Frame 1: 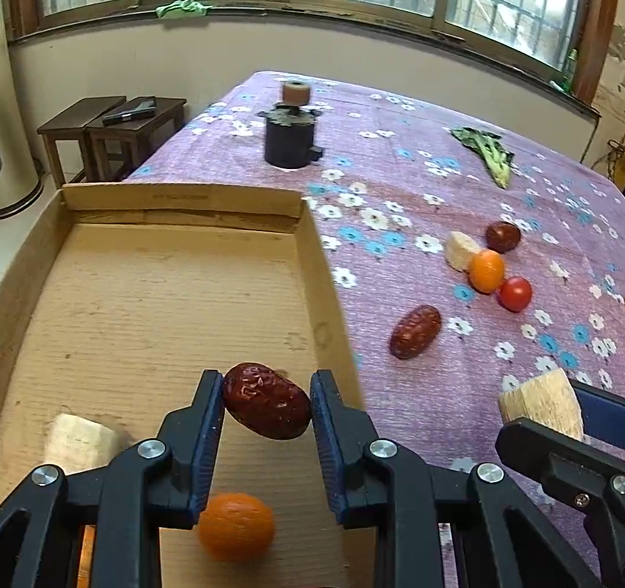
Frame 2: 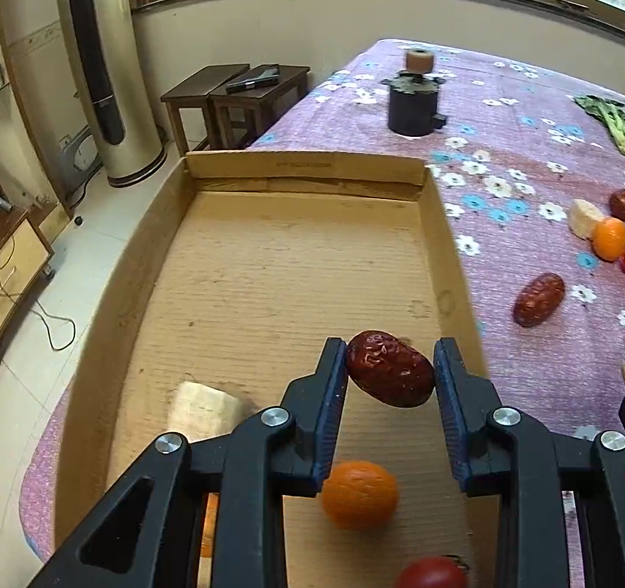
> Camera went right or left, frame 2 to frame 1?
right
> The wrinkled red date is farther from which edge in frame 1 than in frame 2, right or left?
right
